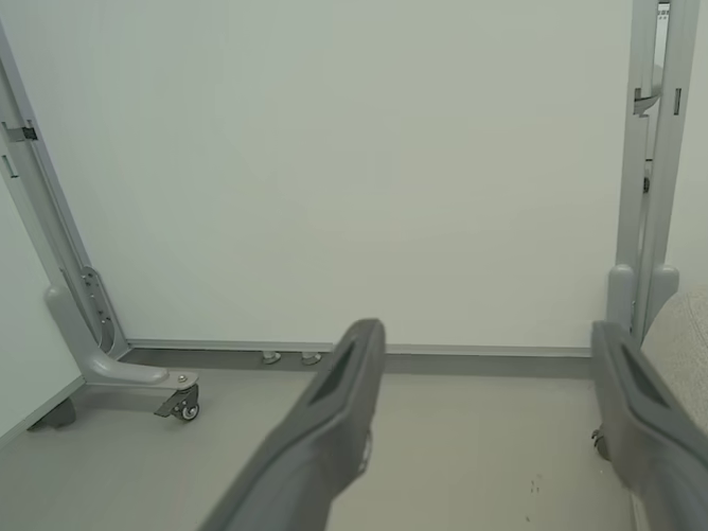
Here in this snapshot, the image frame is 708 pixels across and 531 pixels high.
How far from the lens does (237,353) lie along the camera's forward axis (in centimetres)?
112.2

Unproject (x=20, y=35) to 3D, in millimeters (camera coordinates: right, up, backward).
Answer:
(-508, 356, -930)

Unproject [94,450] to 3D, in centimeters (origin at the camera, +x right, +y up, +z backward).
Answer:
(-42.7, -31.4, -95.6)

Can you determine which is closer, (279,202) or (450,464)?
(450,464)

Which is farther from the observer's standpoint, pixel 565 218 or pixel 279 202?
pixel 279 202

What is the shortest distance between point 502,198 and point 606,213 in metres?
0.16

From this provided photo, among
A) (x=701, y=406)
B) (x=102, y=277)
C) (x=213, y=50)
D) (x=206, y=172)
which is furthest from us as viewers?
(x=102, y=277)

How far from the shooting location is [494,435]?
0.79 meters

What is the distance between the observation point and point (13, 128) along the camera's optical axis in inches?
37.96

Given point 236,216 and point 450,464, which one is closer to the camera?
point 450,464

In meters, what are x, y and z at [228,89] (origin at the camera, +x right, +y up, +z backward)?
(-0.183, 0.264, -0.855)

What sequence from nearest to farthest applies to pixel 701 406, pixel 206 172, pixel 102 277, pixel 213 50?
pixel 701 406 < pixel 213 50 < pixel 206 172 < pixel 102 277

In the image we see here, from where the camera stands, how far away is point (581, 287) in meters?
0.79

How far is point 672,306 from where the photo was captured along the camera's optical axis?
493 mm

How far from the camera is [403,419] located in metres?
0.87

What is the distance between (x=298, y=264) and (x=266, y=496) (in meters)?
0.87

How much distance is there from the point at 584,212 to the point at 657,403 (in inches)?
29.07

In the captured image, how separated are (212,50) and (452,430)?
0.69 metres

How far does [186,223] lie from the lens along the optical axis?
38.56 inches

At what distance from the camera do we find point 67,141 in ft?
3.23

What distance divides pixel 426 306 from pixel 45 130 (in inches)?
27.66

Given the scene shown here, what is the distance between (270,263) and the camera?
3.152 feet

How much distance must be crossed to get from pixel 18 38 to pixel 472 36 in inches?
27.99
